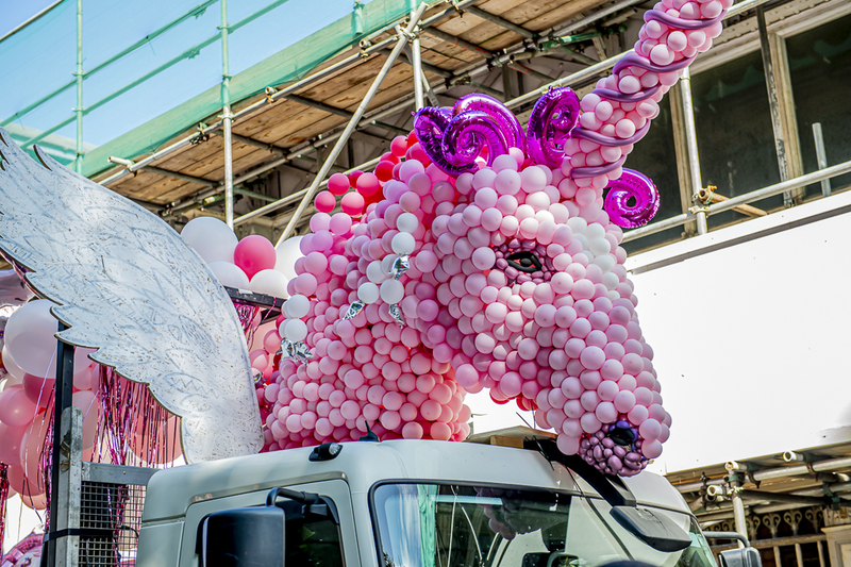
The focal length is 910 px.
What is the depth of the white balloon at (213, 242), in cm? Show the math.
Opposite edges: (181, 237), (237, 237)
Actual size ≈ 27.8 cm
Size in the image = 237 − 181 = 56 px
Depth = focal length × actual size / size in the image = 910 × 27.8 / 56 = 451.8 cm
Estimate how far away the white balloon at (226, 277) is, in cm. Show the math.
Opposite edges: (208, 264), (247, 288)
Actual size ≈ 21.5 cm
Size in the image = √((247 − 208)² + (288 − 264)²) = 46 px
Depth = focal length × actual size / size in the image = 910 × 21.5 / 46 = 425.3 cm
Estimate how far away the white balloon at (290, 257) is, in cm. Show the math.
Opposite edges: (291, 237), (287, 279)
Actual size ≈ 23.0 cm
Size in the image = √((291 − 287)² + (279 − 237)²) = 42 px
Depth = focal length × actual size / size in the image = 910 × 23.0 / 42 = 498.3 cm
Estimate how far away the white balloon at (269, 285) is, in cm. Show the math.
Opposite edges: (249, 286), (289, 295)
Actual size ≈ 20.0 cm
Size in the image = √((289 − 249)² + (295 − 286)²) = 41 px
Depth = focal length × actual size / size in the image = 910 × 20.0 / 41 = 443.9 cm
